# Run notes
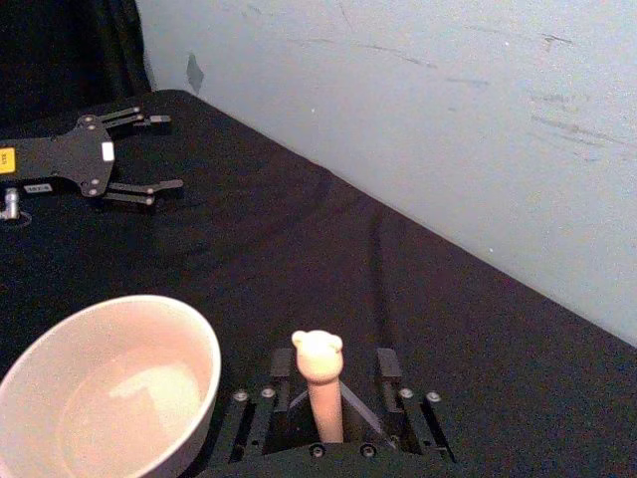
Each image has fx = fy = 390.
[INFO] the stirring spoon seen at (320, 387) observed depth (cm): 15.2
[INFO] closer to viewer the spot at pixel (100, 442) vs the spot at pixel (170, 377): spot at pixel (100, 442)
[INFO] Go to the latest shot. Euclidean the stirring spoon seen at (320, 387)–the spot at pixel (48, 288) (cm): 36.6
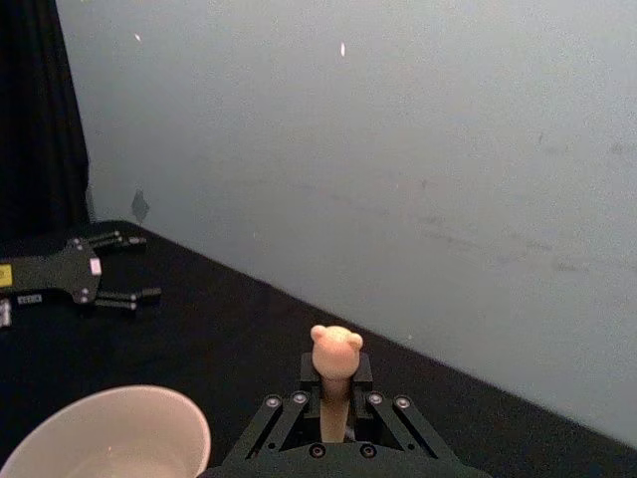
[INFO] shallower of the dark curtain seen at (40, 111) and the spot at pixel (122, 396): spot at pixel (122, 396)
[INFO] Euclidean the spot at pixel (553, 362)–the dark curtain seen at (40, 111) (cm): 101.9
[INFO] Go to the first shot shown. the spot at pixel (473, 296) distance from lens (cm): 38.7
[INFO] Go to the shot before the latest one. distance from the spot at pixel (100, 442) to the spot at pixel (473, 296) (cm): 33.7
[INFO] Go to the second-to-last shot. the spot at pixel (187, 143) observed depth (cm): 62.8
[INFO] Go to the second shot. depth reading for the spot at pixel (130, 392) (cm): 32.4
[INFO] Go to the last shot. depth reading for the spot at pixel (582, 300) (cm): 39.7
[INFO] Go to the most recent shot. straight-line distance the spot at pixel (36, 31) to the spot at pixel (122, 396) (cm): 82.9
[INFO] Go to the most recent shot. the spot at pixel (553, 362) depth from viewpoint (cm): 42.9
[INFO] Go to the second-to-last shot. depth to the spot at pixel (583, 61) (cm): 29.0
